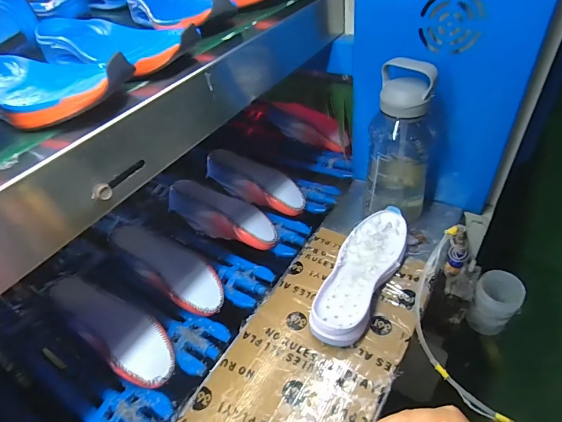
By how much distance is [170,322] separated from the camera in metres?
0.656

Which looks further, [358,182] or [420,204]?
[358,182]

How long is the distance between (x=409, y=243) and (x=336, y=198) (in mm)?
221

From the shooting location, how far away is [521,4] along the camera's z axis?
47.7cm

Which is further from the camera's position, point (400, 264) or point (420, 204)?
point (420, 204)

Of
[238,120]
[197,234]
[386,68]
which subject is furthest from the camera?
[238,120]

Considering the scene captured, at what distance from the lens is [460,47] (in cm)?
57.2

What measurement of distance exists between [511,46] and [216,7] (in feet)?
1.389

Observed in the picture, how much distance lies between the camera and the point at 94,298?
24.43 inches

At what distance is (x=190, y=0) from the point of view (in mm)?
601

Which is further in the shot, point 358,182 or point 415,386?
point 415,386

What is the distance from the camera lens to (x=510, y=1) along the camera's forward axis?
1.580ft

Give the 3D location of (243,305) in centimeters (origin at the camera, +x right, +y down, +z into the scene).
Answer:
(-7.0, 17.6, 66.5)

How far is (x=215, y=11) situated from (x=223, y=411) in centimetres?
55.2

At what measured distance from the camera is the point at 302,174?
3.448 feet

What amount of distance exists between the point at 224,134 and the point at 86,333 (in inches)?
26.68

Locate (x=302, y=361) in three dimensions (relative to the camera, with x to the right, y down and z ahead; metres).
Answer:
(0.033, 0.227, 0.536)

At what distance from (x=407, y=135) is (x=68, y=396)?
0.727m

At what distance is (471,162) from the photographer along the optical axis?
2.225 feet

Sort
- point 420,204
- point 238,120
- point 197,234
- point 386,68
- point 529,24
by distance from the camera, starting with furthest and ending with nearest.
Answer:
1. point 238,120
2. point 197,234
3. point 420,204
4. point 386,68
5. point 529,24

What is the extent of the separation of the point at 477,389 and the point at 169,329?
3.728 ft

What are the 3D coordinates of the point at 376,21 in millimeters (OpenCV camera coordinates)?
(162, -321, 601)

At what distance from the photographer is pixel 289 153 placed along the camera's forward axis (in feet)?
3.420
